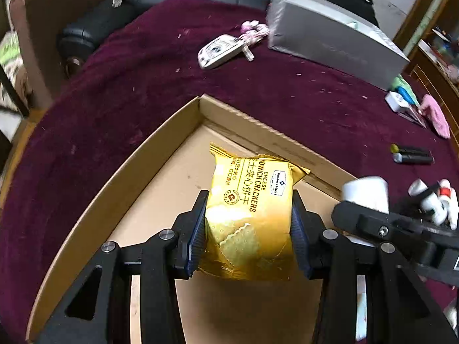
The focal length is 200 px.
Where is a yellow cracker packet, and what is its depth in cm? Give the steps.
Position in the image: (248, 210)
Endpoints: (206, 208), (290, 224)
Span in the image = √((290 - 206)² + (224 - 208)²) = 86 px
Actual span ≈ 4.2 cm
Depth = focal length × actual span / span in the image = 200 × 4.2 / 86 = 9.8 cm
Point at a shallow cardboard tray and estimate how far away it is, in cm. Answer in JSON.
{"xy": [158, 183], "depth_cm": 15.9}
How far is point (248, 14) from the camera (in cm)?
39.7
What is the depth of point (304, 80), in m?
0.297
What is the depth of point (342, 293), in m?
0.045
